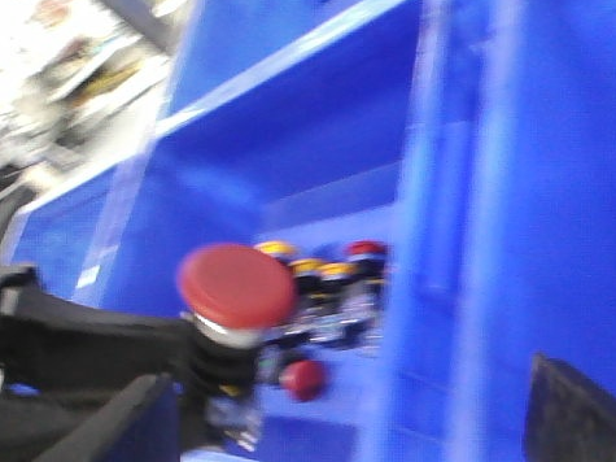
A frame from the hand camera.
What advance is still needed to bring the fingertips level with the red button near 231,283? 9.3 centimeters
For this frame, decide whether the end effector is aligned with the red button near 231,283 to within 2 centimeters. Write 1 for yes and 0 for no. 0
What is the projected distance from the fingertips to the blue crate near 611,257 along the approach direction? 23.4 centimeters
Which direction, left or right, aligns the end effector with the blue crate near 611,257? Right
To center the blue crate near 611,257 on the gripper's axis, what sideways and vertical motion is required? Right: 14.7 centimeters; down: 6.4 centimeters
